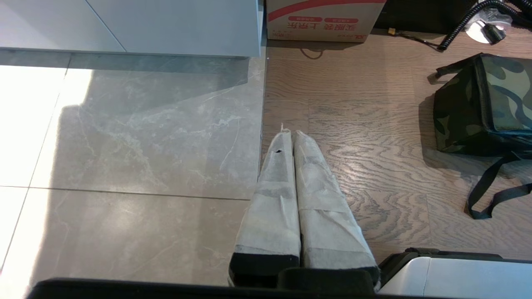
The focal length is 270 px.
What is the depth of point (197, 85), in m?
0.786
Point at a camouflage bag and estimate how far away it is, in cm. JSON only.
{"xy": [490, 104], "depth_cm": 56.1}
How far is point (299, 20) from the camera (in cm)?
73.9
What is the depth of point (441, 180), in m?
0.698
